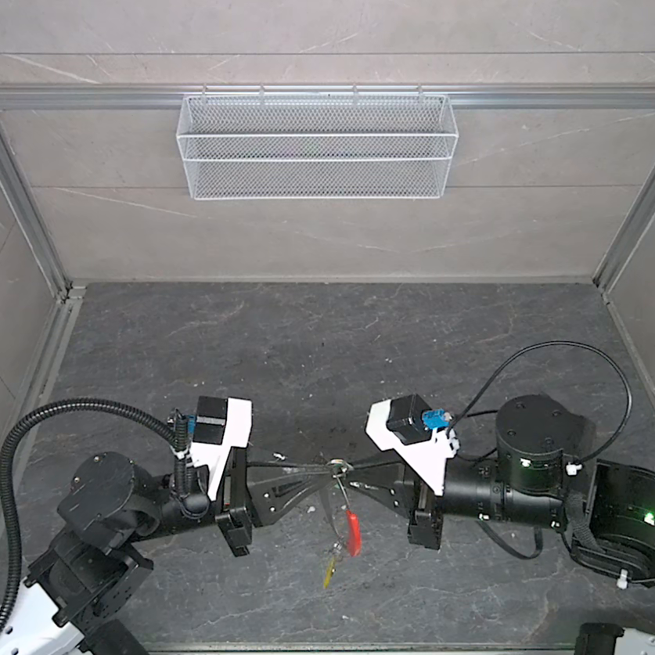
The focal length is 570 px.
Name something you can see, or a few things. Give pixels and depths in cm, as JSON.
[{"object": "black corrugated cable conduit", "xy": [74, 404], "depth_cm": 42.8}]
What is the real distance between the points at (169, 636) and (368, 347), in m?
0.600
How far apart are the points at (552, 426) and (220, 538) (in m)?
0.611
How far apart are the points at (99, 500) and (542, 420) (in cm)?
35.6
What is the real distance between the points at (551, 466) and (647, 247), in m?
0.934
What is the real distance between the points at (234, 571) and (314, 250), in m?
0.647
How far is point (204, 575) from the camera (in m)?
0.850
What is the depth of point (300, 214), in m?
1.133
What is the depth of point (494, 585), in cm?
84.0
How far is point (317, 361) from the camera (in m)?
1.102
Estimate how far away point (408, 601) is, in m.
0.826
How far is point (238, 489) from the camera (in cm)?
50.6
